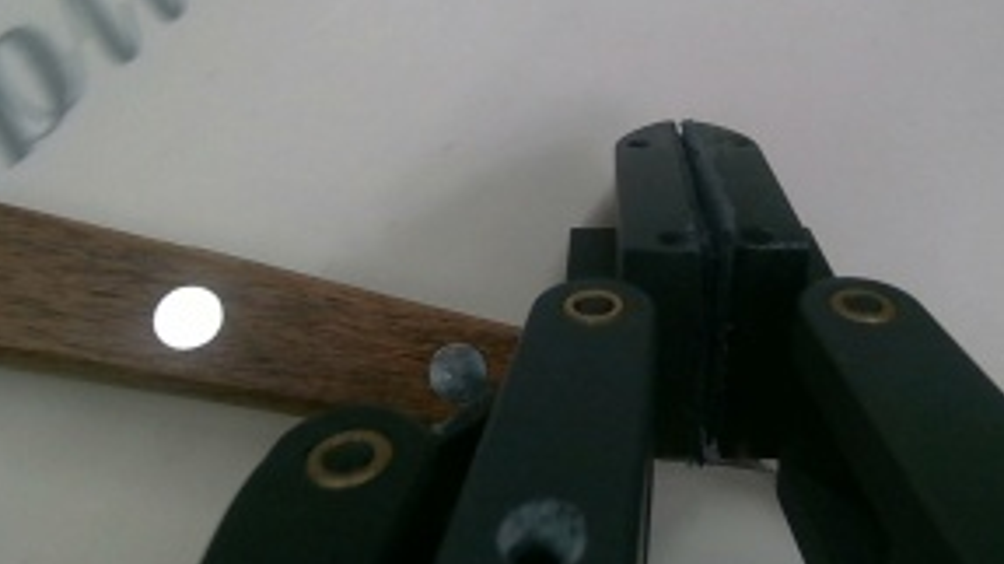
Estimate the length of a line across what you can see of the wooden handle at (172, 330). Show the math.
True size: about 1.5 cm
Edges: (160, 387), (190, 250)
Size in pixels = sqrt((190 - 160)^2 + (387 - 250)^2) = 140 px
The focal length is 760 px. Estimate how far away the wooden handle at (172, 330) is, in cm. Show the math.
Depth = focal length * true size / size in pixels = 760 * 1.5 / 140 = 8.1 cm
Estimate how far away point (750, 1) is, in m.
0.13
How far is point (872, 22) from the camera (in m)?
0.14
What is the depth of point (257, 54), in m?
0.10
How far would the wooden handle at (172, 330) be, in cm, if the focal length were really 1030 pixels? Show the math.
Depth = focal length * true size / size in pixels = 1030 * 1.5 / 140 = 11.0 cm
